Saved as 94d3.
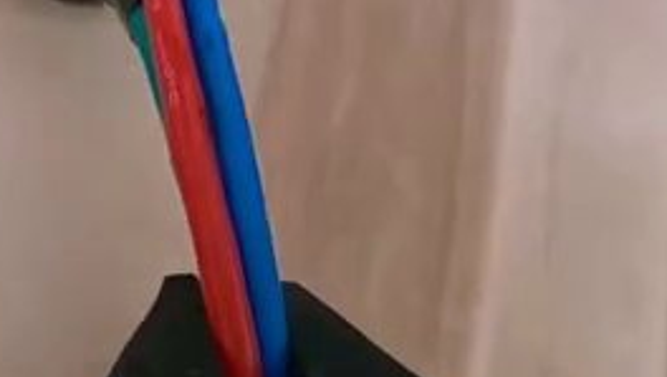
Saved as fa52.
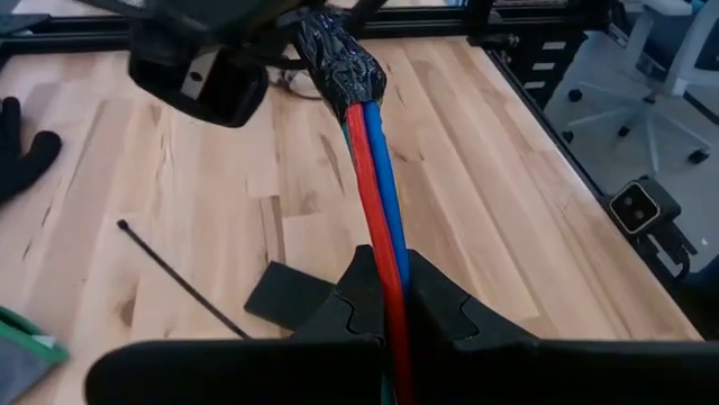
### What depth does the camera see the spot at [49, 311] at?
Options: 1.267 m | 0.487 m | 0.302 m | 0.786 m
0.302 m

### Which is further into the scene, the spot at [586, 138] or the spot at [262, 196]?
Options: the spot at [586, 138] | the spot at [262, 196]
the spot at [586, 138]

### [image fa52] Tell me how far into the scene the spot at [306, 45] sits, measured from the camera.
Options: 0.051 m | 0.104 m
0.104 m

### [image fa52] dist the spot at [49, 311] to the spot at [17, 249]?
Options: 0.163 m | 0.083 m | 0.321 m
0.083 m

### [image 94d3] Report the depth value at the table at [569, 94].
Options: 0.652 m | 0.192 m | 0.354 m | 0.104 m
0.192 m

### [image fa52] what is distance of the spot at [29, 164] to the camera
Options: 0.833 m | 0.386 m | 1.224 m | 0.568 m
0.386 m

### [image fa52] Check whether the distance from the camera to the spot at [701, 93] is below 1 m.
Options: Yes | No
No

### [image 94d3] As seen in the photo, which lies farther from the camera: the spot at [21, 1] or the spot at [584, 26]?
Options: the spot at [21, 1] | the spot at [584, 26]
the spot at [584, 26]

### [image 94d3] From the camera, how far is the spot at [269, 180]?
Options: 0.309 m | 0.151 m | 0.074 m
0.151 m

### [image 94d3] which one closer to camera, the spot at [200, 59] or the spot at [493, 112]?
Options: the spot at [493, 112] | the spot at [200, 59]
the spot at [200, 59]

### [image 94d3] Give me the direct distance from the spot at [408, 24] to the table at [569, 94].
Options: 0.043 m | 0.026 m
0.043 m

